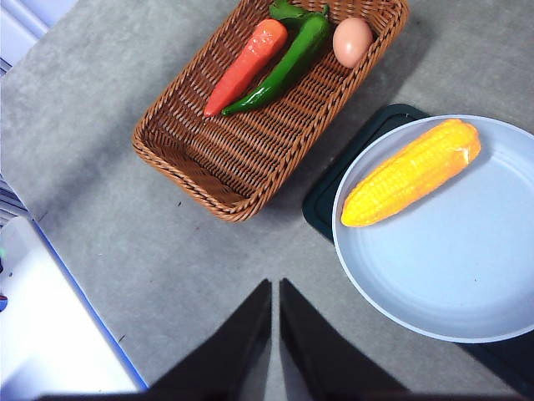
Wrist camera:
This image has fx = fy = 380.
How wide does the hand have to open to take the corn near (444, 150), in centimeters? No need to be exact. I'd estimate 4 cm.
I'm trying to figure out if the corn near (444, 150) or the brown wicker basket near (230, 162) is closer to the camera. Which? The corn is the nearer one.
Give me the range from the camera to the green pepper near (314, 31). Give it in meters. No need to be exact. 0.42 m or so.
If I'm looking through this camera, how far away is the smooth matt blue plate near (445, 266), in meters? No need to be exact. Roughly 0.32 m from the viewpoint.
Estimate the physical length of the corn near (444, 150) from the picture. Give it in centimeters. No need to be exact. Estimated 14 cm.
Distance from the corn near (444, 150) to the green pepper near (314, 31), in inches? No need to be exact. Just about 8 in.
